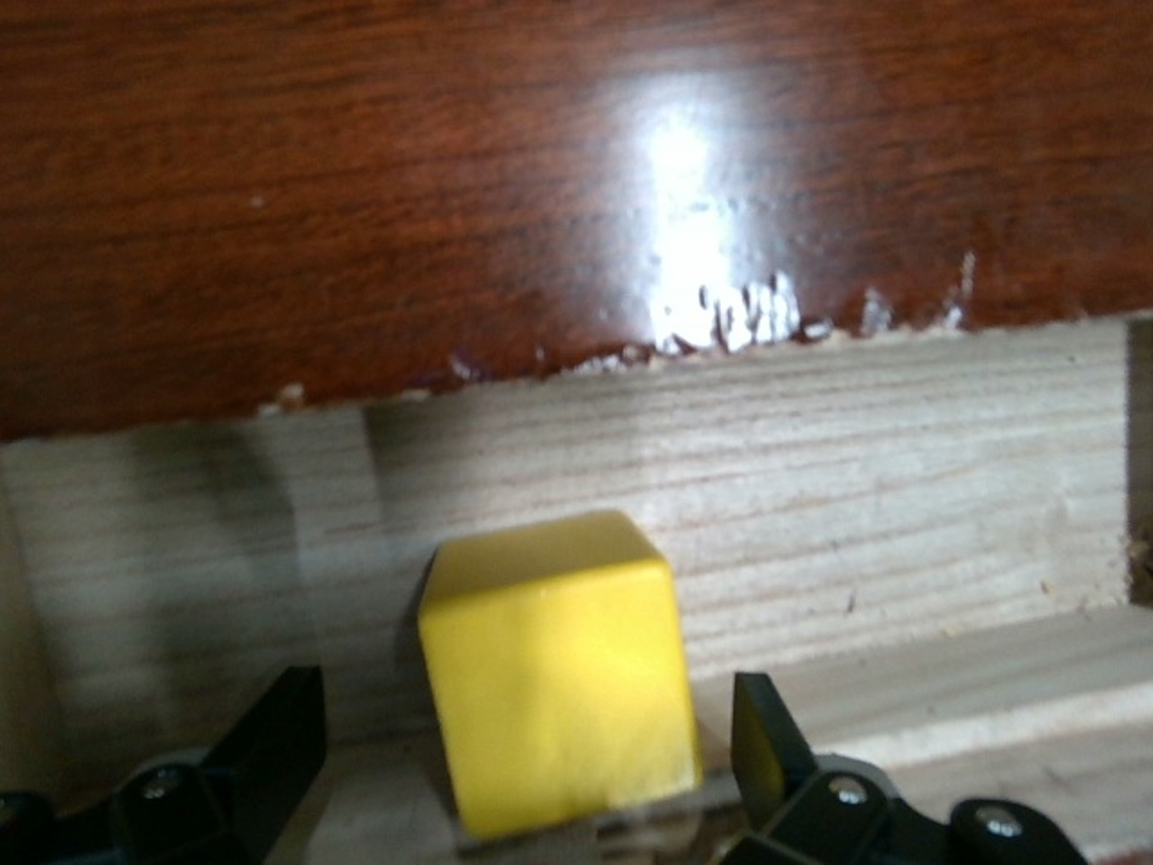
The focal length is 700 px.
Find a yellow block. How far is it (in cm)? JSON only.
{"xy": [550, 626], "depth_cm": 13.3}
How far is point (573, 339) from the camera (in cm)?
8.9
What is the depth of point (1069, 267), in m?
0.098
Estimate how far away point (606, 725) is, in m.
0.136
